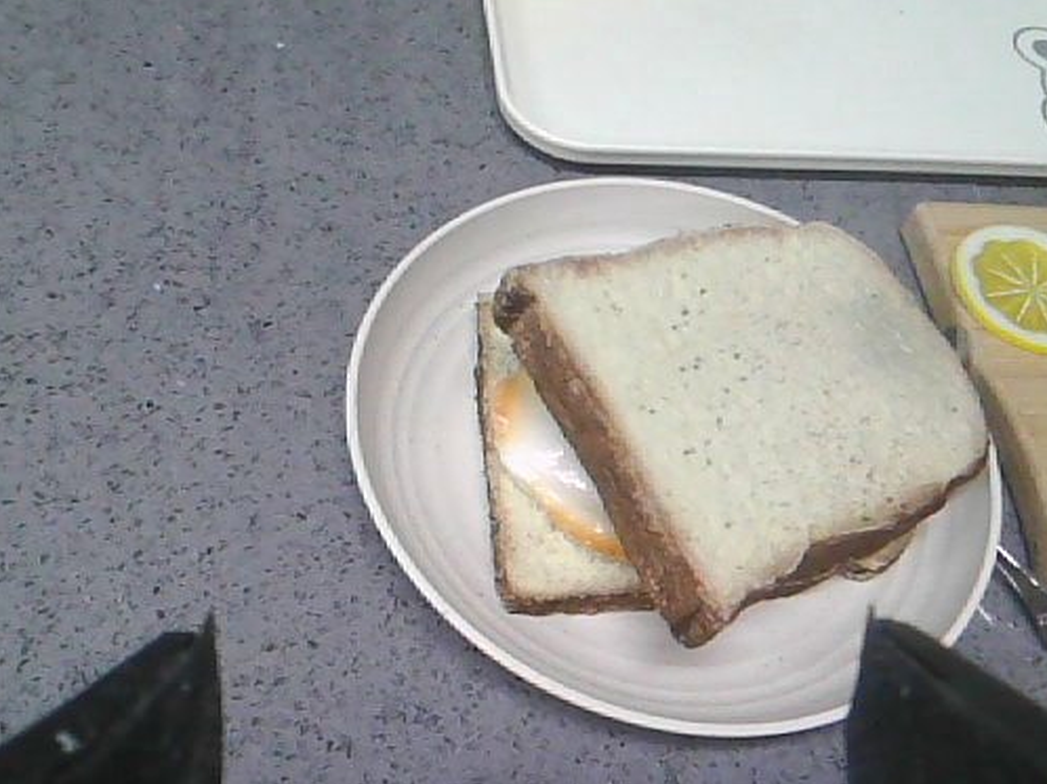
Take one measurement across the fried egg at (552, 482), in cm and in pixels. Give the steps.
Physical size ≈ 5.8 cm
Edge pixels: (493, 385), (594, 550)
Apparent size = sqrt((594 - 493)^2 + (550 - 385)^2) = 193 px
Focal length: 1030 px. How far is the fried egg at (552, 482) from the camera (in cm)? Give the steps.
Depth = focal length * physical size / apparent size = 1030 * 5.8 / 193 = 31.0 cm
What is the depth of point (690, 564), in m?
0.251
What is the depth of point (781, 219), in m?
0.357
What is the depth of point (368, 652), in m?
0.281
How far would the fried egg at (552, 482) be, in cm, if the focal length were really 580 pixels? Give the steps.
Depth = focal length * physical size / apparent size = 580 * 5.8 / 193 = 17.4 cm
